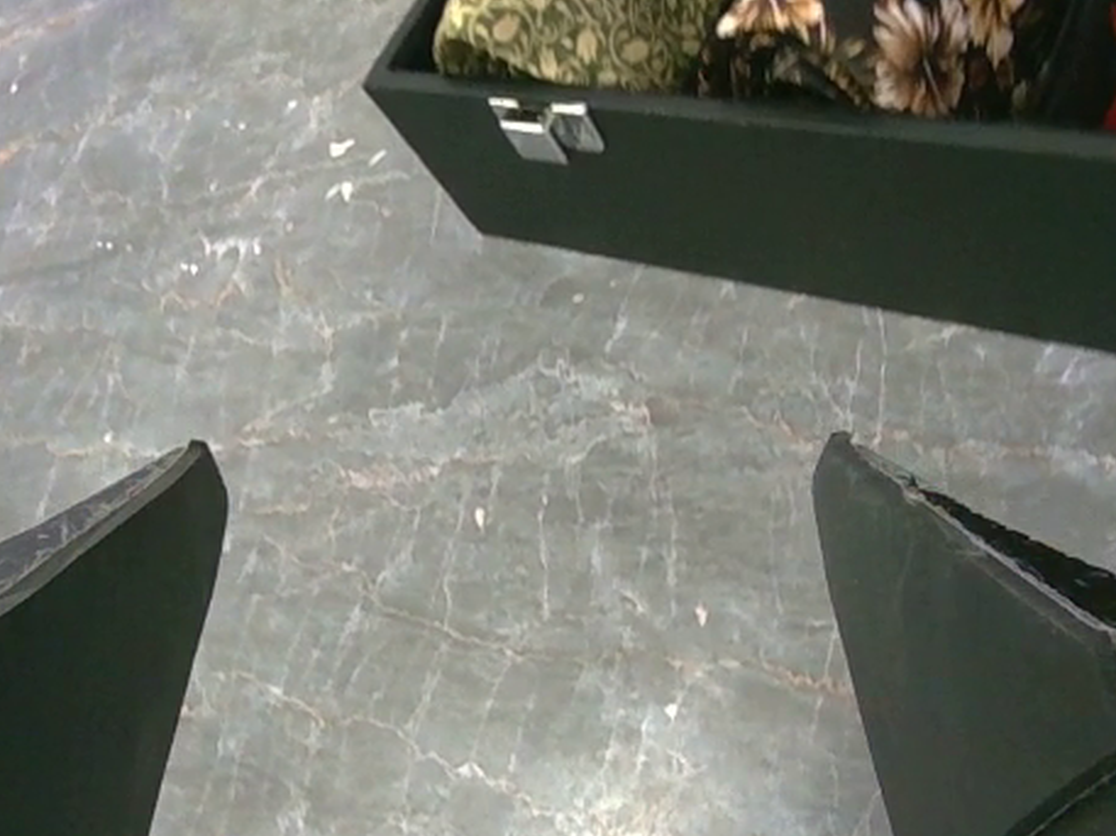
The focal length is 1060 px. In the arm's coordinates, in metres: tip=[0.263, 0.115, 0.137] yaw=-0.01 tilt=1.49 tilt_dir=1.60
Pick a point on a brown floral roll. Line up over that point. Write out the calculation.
Brown floral roll: at (887, 15)
Spot straight below the gripper: (748, 701)
Error right in the image ≈ 0.065 m
Error up in the image ≈ 0.108 m
Image right, in the arm's axes = (cos(yaw), sin(yaw)) = (cos(-0.01), sin(-0.01)) = (1.000, -0.010)
Image up, in the arm's axes = (-sin(yaw), cos(yaw)) = (0.010, 1.000)
Move = error right × image right + error up × image up = 0.065 × (1.000, -0.010) + 0.108 × (0.010, 1.000) = (0.066, 0.107) m
Goal = tip + move = (0.263, 0.115) + (0.066, 0.107) = (0.329, 0.222) m
Distance to move = √(0.066² + 0.107²) = 0.126 m
Already lined up (within 0.02 m)? 0.126 ≥ 0.02, so no
